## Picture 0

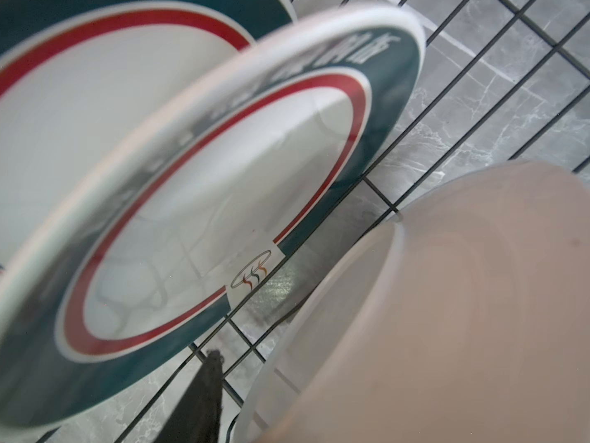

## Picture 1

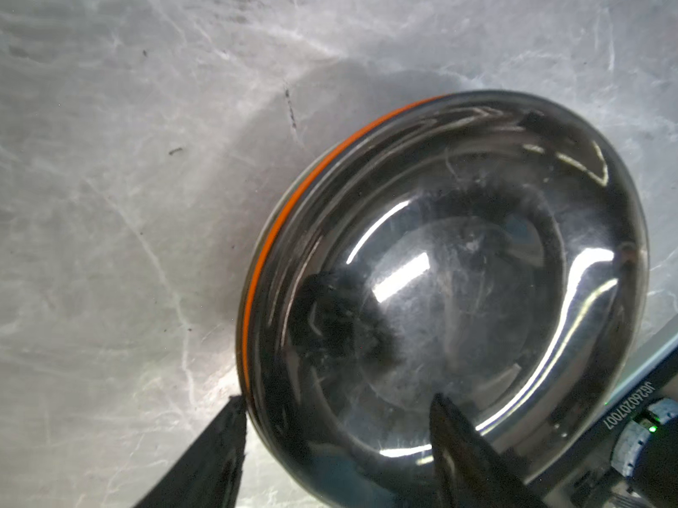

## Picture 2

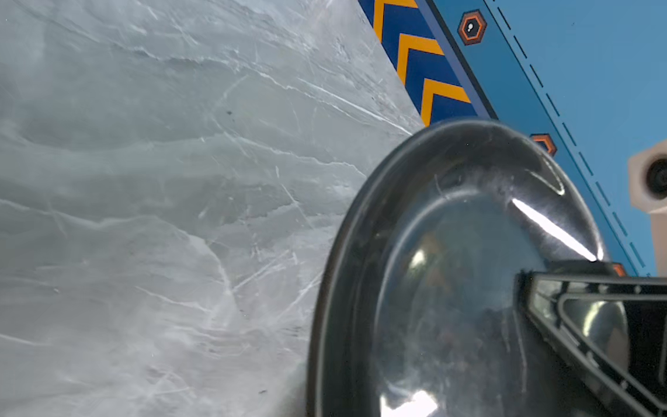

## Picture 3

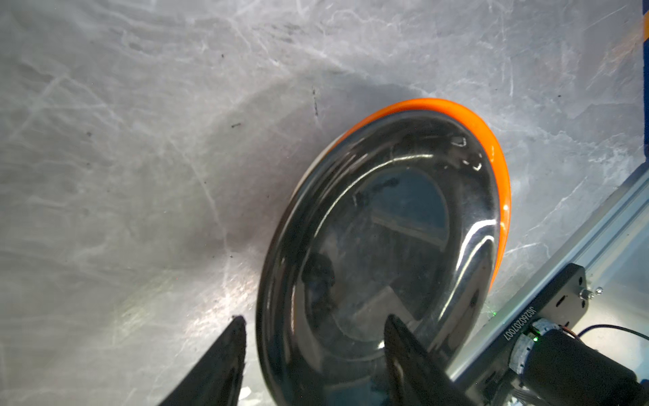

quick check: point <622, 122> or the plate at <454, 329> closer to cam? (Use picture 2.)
The plate at <454, 329>.
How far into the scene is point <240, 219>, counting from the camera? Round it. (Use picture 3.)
About 5 in.
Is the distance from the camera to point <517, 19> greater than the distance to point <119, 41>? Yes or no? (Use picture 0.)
Yes.
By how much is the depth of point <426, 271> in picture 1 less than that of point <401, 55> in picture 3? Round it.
1 in.
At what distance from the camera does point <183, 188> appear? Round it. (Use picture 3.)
About 4 in.
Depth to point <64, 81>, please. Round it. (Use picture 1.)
About 4 in.
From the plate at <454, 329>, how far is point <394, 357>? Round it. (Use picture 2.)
About 1 in.
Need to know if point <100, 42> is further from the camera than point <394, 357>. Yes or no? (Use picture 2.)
Yes.
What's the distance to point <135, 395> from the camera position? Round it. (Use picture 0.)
About 10 in.
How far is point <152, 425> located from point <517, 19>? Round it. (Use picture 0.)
About 16 in.
